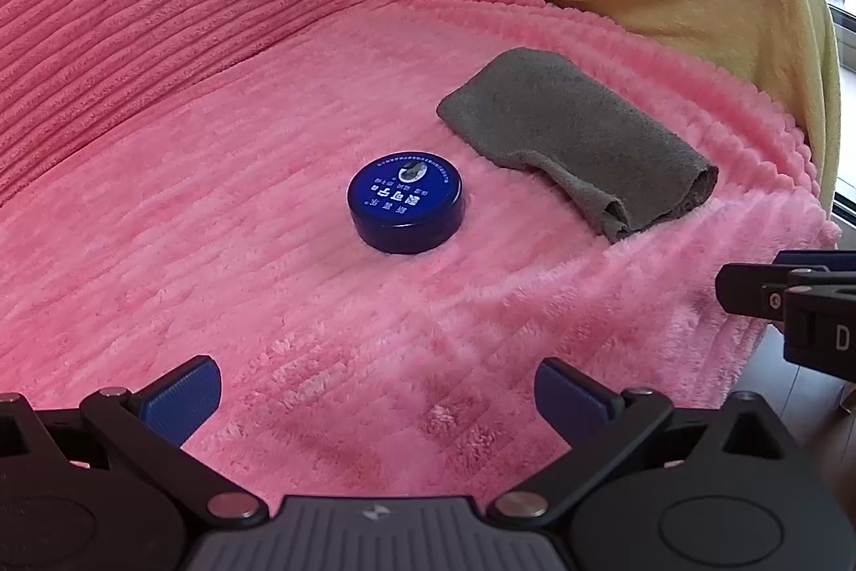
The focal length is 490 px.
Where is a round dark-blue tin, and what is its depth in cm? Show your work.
Pixel: (406, 201)
Opposite edges: (353, 220), (462, 185)
Size in pixels = √((462 - 353)² + (220 - 185)²) = 114 px
Physical size ≈ 6.4 cm
Distance from the camera = focal length × physical size / size in pixels = 490 × 6.4 / 114 = 27.5 cm
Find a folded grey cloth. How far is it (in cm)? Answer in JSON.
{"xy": [578, 136], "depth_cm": 28.2}
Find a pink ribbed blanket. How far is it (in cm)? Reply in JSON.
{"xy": [128, 186], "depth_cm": 35.9}
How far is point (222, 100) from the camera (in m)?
0.45
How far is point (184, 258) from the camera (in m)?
0.29
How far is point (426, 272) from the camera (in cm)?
26.0
